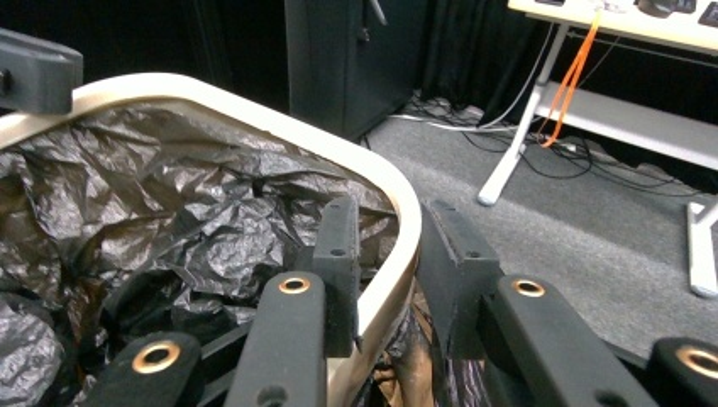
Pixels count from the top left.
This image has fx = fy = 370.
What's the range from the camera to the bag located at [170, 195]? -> 163 millimetres
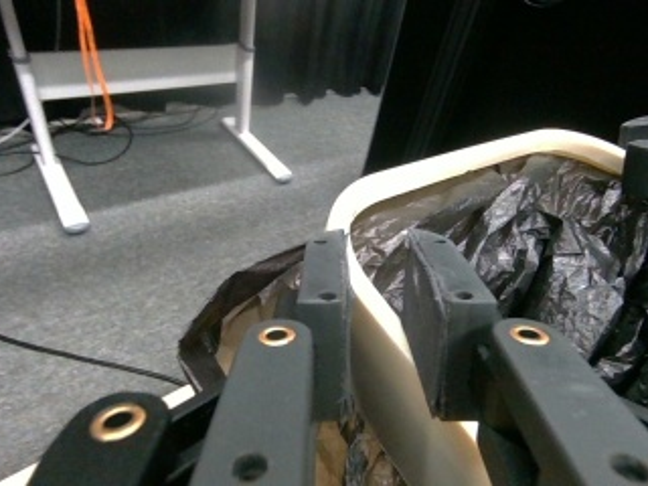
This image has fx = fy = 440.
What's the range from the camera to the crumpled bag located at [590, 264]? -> 164 millimetres
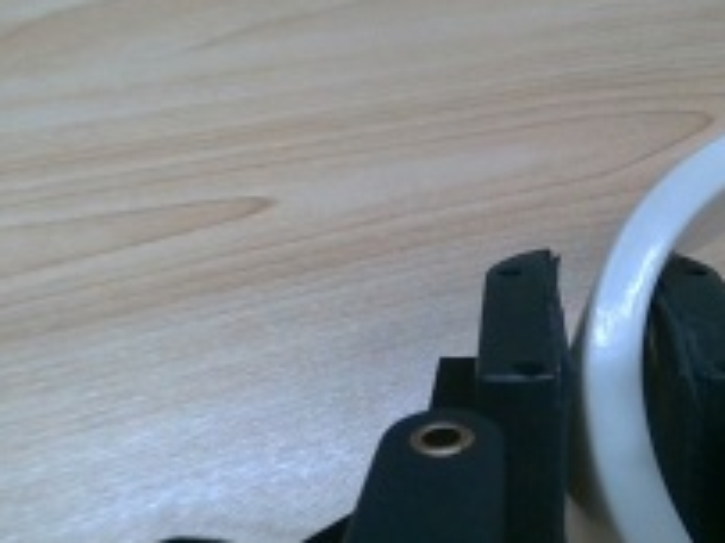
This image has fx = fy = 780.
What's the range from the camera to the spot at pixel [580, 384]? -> 85 millimetres
